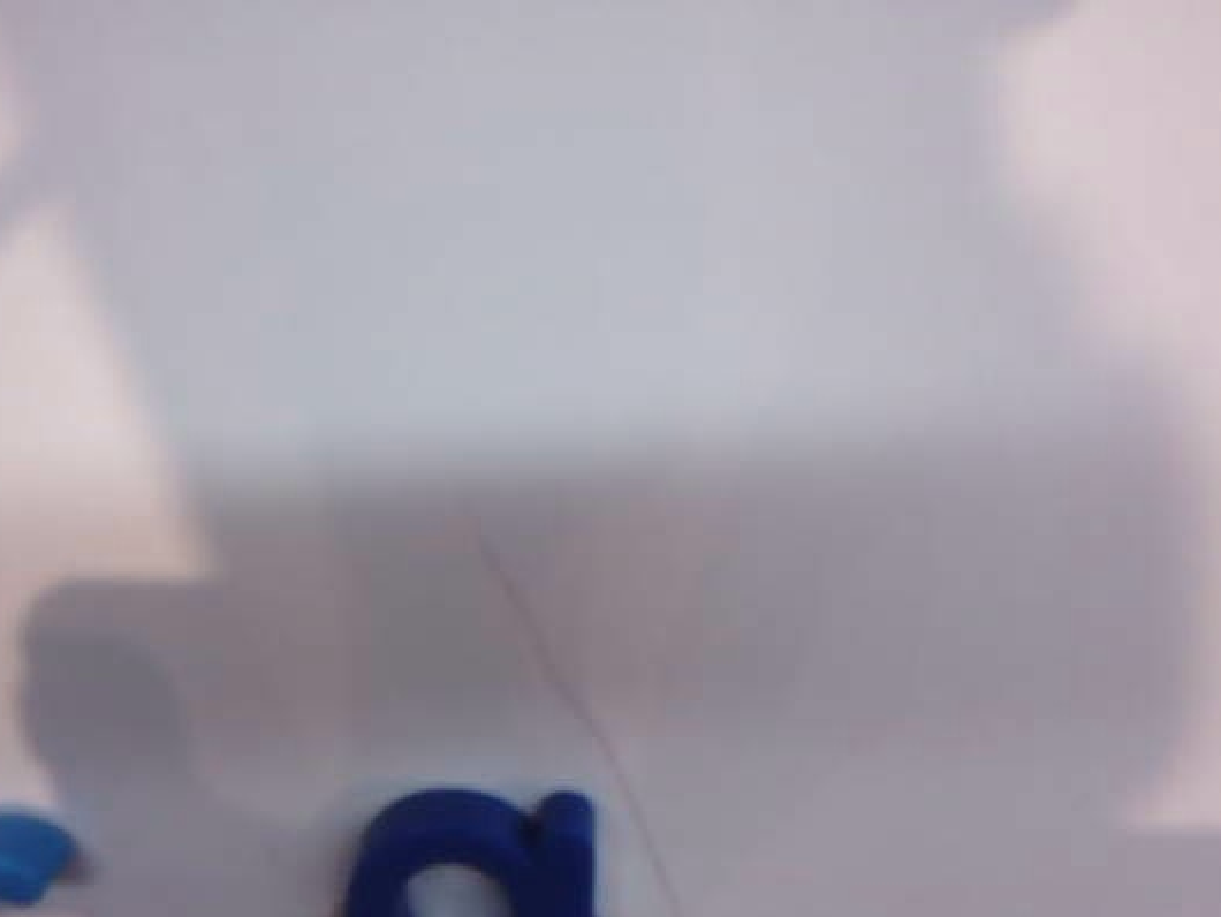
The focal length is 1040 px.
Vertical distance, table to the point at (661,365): 0 centimetres
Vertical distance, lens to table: 8 centimetres
